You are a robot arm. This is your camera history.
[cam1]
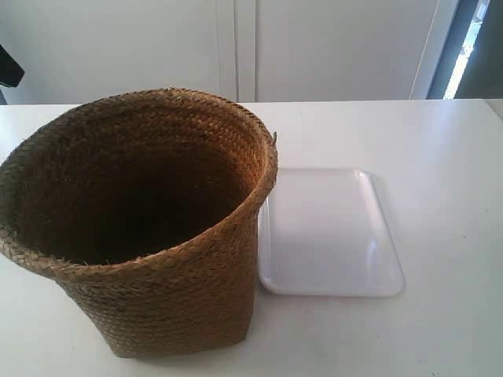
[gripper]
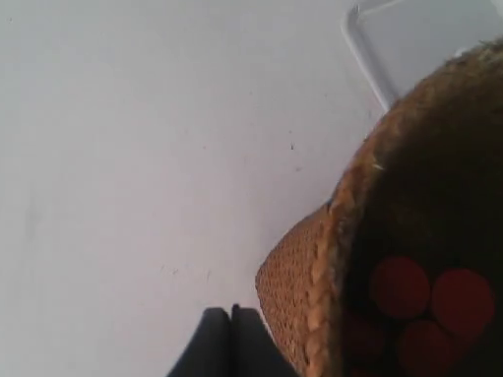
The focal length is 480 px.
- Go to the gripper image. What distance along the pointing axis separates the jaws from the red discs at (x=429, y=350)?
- 8.2 in.
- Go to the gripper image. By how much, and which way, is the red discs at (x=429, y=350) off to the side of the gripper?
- 6.0 in to the right.
